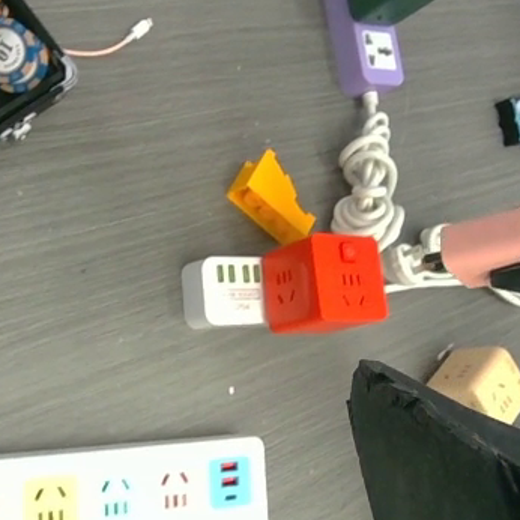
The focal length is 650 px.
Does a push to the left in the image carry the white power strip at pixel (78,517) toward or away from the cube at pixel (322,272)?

away from

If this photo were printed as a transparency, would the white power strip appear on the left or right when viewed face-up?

left

